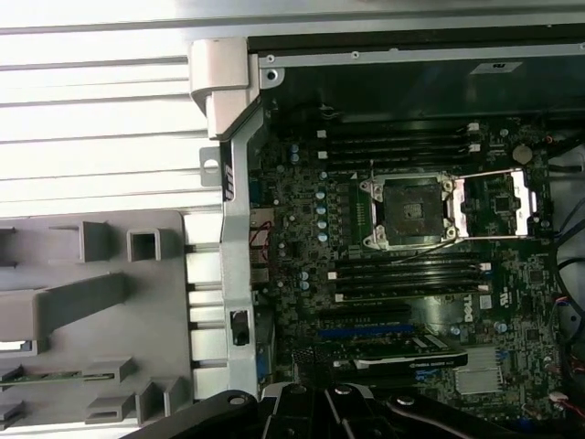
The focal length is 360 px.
### The spot at pixel column 146, row 290 is how far from the spot at pixel column 177, row 208 in meters? Roughly is fine. Just the number.
0.09

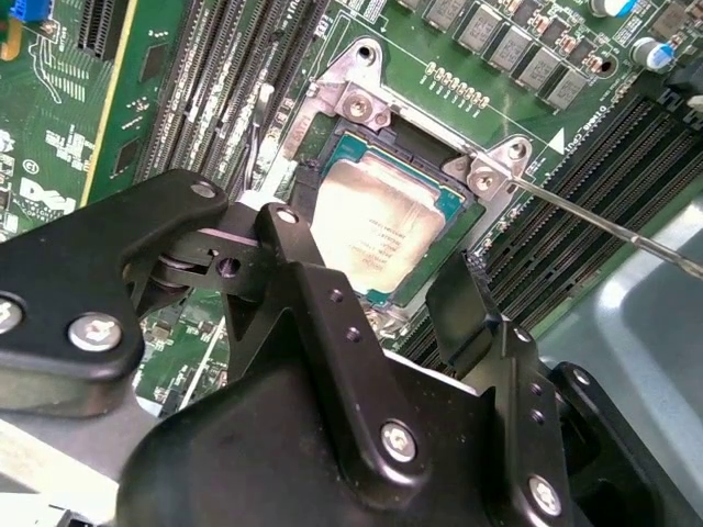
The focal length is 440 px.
### The spot at pixel column 688, row 355 is how far from the spot at pixel column 352, row 147 in meters? Roughly is fine. Just the number.
0.12

